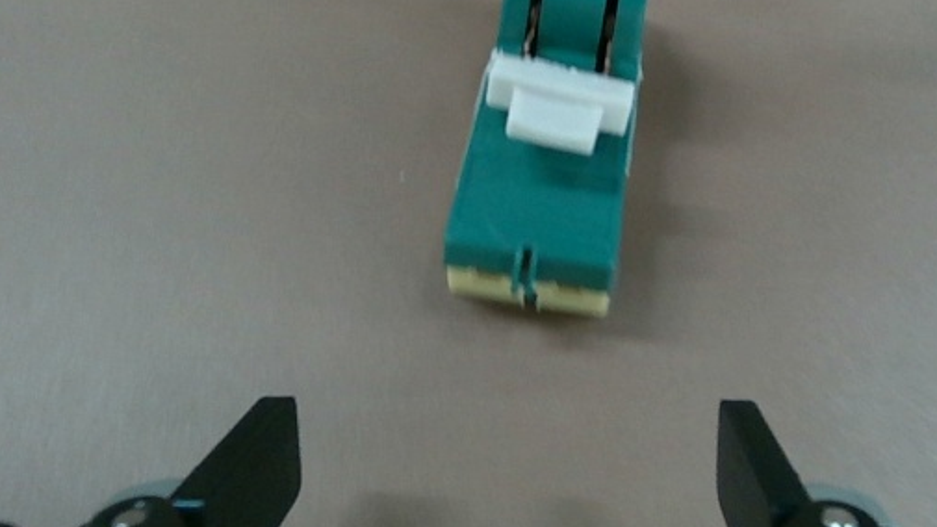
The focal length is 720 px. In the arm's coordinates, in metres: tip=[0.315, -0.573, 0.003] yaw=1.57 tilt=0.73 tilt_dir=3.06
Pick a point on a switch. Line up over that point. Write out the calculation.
Switch: at (551, 149)
Spot straight below the gripper: (507, 458)
Error right in the picture: about 0.010 m
Error up in the picture: about 0.070 m
Picture right, in the arm's axes = (cos(yaw), sin(yaw)) = (cos(1.57), sin(1.57)) = (0.001, 1.000)
Picture up, in the arm's axes = (-sin(yaw), cos(yaw)) = (-1.000, 0.001)
Move = error right * picture right + error up * picture up = 0.010 * (0.001, 1.000) + 0.070 * (-1.000, 0.001) = (-0.070, 0.010) m
Target = tip + move = (0.315, -0.573) + (-0.070, 0.010) = (0.245, -0.563) m
Length of the move = sqrt((-0.070)^2 + 0.010^2) = 0.071 m
Lined up to begin with (within 0.02 m)? 0.071 >= 0.02, so no
